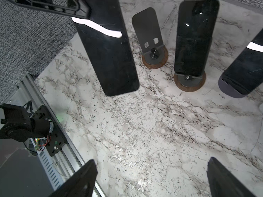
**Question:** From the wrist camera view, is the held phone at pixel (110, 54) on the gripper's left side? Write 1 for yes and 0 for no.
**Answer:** 1

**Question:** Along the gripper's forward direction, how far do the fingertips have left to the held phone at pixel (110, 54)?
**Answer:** To be level with the held phone at pixel (110, 54), the gripper must still advance 0.141 m.

